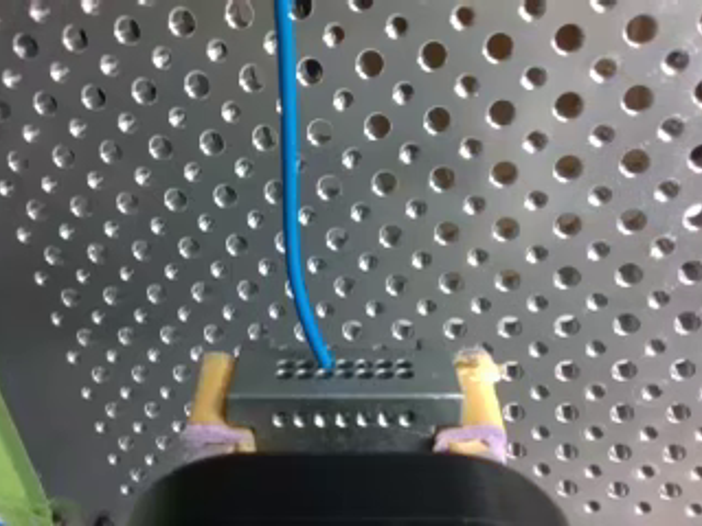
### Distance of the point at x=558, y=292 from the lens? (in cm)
The point at x=558, y=292 sits about 23.8 centimetres away.

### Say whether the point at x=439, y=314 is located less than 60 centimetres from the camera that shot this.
Yes

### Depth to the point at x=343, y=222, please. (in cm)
24.0 centimetres or so.

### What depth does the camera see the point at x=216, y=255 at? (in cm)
Depth: 25.7 centimetres.

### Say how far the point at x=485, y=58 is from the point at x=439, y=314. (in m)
Straight line: 0.094 metres.

